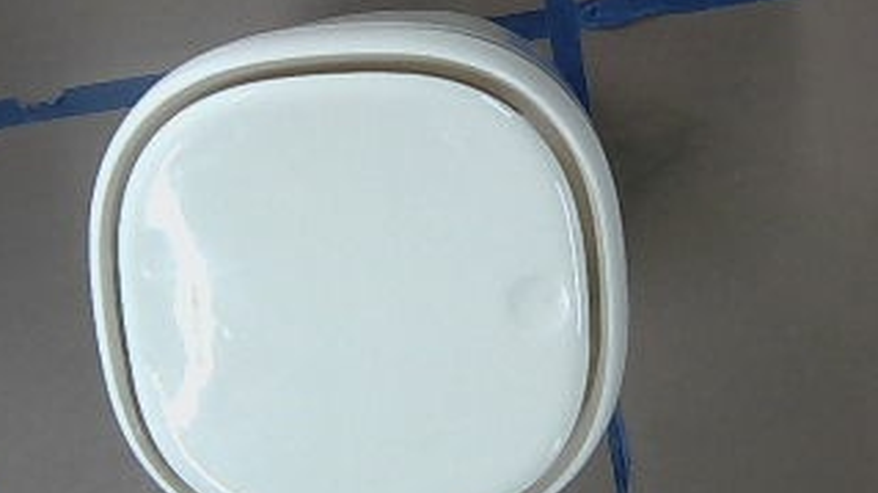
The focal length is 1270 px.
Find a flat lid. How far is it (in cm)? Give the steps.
Pixel: (359, 326)
Edges: (93, 318), (623, 252)
Size in the image = √((623 − 93)² + (318 − 252)²) = 534 px
Real size ≈ 13.1 cm
Depth = focal length × real size ÷ size in the image = 1270 × 13.1 ÷ 534 = 31.2 cm
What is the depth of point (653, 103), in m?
0.434
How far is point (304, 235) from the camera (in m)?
0.304
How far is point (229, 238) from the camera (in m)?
0.304
